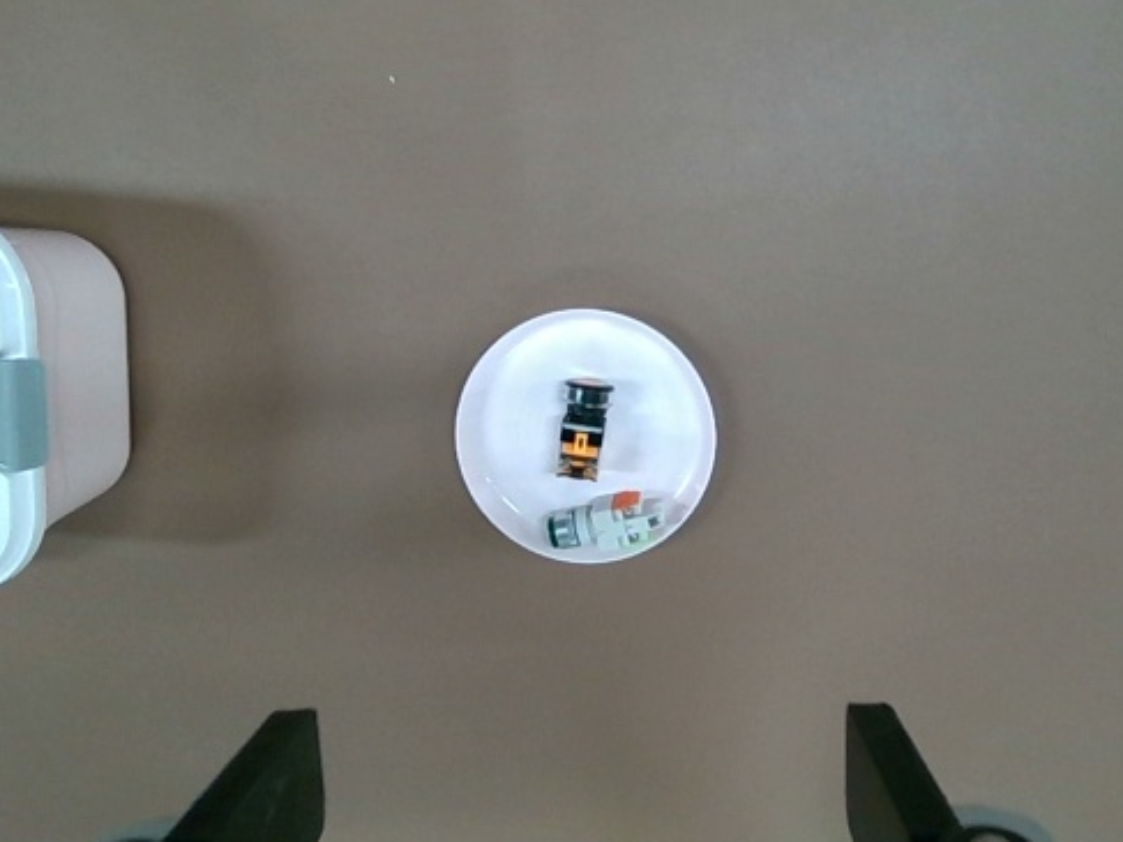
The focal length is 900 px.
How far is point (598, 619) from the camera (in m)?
0.675
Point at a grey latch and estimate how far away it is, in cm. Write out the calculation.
Position in the image: (8, 388)
Edges: (9, 361), (9, 471)
Span in pixels = 471 - 361 = 110 px
Physical span ≈ 6.3 cm
Distance from the camera = focal length × physical span / span in pixels = 900 × 6.3 / 110 = 51.5 cm
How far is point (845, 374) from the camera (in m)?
0.628
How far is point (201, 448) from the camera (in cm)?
66.6
